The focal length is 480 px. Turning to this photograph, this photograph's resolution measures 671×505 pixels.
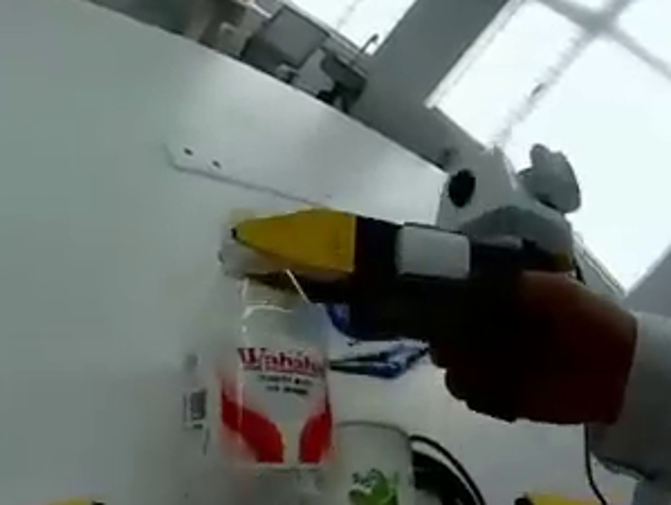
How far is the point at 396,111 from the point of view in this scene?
310.5 cm

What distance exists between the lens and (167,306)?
0.921 feet

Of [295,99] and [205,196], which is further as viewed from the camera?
[295,99]

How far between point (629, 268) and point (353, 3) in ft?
9.397

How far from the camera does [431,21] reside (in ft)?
9.842

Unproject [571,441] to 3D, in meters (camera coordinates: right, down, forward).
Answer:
(0.327, 0.249, 0.553)

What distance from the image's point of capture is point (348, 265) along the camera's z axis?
0.621 ft

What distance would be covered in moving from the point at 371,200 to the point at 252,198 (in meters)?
0.324

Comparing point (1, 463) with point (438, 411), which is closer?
point (1, 463)

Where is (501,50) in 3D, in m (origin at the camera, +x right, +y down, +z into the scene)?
(1.069, -1.314, 2.725)

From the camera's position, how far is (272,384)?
161 mm

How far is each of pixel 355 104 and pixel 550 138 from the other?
1.416 m

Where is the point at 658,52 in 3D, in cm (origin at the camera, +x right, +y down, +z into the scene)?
(187.5, -120.6, 210.0)

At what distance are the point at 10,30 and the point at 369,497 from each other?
0.628 meters

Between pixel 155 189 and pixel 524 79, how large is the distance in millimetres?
2792

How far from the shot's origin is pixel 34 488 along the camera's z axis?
0.465 feet

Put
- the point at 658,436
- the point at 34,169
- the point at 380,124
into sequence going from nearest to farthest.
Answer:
1. the point at 658,436
2. the point at 34,169
3. the point at 380,124

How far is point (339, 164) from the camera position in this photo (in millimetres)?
831

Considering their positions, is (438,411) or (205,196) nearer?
(438,411)

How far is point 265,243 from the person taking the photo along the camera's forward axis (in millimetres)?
190

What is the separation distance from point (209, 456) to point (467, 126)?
2947mm

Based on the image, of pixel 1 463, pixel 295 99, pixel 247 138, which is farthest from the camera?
pixel 295 99

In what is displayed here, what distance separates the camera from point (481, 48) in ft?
9.196
